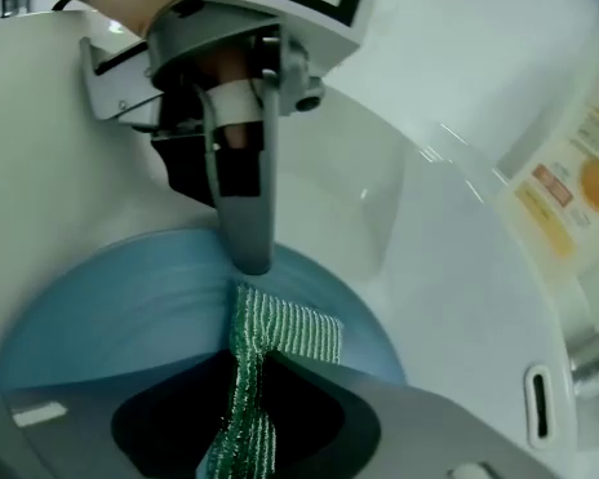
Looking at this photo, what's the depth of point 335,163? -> Approximately 243 mm.
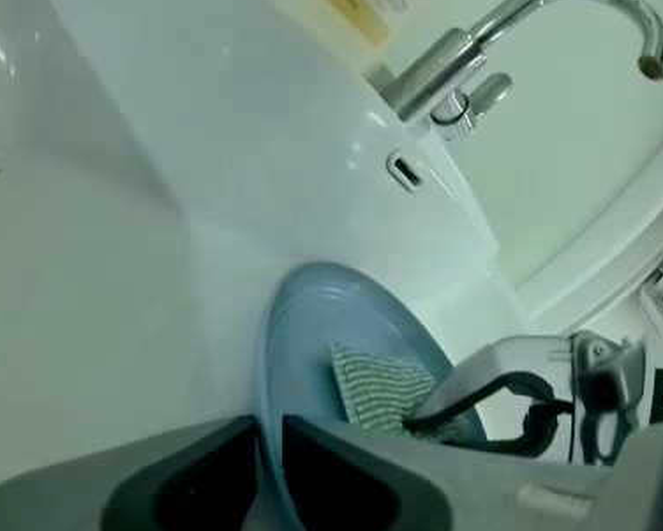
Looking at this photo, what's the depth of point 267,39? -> Approximately 115 mm.
